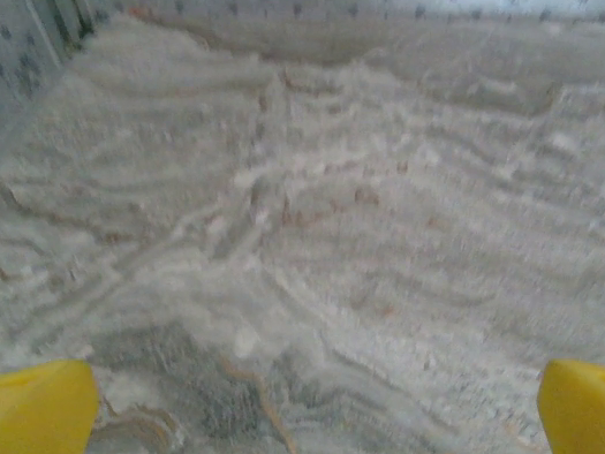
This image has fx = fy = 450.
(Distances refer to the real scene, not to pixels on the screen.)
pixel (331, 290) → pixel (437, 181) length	3.9 inches
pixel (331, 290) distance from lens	8.8 inches
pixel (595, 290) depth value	8.6 inches
